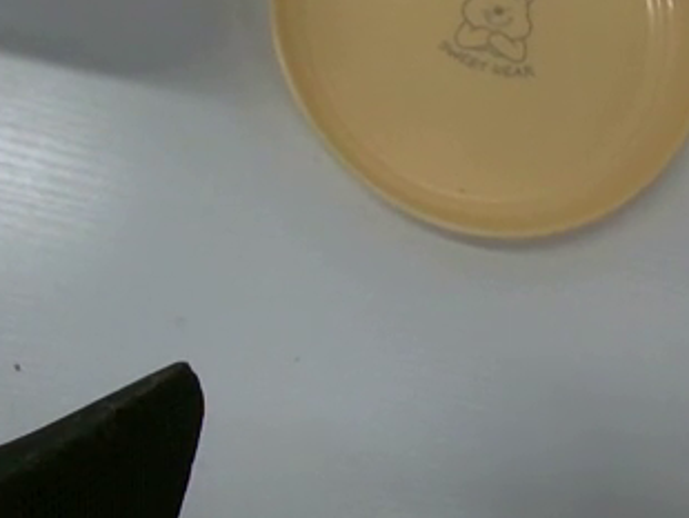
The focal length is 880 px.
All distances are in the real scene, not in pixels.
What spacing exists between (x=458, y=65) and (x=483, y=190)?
0.056 meters

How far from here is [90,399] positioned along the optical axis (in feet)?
1.202

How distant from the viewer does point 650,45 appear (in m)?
0.393

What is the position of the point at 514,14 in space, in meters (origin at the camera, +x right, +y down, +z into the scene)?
(0.076, -0.110, 0.386)

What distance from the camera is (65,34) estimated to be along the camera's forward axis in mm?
365

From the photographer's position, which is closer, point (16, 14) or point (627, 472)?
point (16, 14)

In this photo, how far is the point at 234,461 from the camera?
0.373 meters

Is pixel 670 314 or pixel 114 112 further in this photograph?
pixel 670 314

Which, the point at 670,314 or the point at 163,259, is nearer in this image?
the point at 163,259

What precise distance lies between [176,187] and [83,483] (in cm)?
26.6

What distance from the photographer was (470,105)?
1.258ft

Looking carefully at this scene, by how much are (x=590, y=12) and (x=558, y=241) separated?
0.350 feet

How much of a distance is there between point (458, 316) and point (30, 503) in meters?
0.296

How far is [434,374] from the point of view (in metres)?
0.383

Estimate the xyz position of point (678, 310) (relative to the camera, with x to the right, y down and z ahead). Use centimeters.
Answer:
(15.8, 2.4, 39.6)

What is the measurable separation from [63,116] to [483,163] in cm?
17.2

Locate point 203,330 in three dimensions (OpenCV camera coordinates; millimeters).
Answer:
(-56, 29, 371)

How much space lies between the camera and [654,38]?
1.287ft

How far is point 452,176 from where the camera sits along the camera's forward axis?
1.255 ft

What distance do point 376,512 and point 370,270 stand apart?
0.345 ft

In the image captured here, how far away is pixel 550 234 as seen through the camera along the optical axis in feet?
1.212
